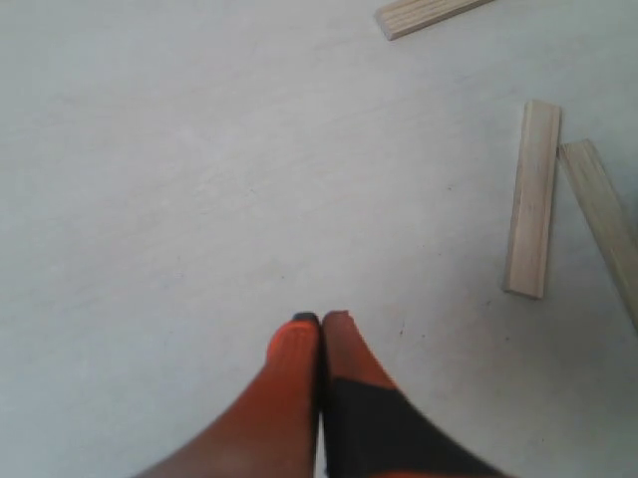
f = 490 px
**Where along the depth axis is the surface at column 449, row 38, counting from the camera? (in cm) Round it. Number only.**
27

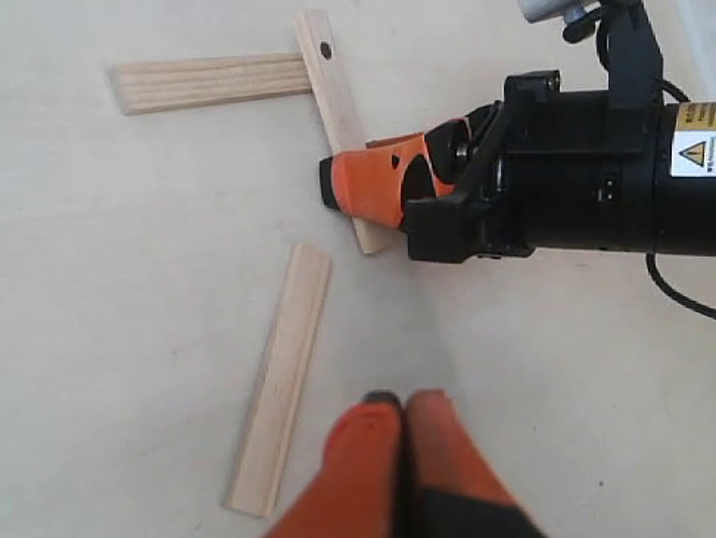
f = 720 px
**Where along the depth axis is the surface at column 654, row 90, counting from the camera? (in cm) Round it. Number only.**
23

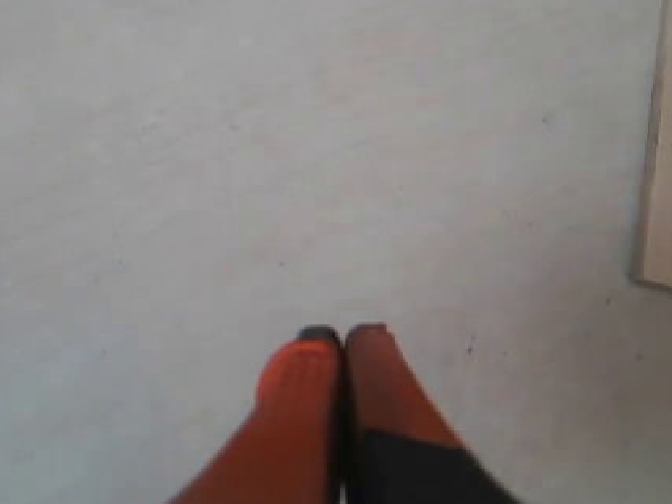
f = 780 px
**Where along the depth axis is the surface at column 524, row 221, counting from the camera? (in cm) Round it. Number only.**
24

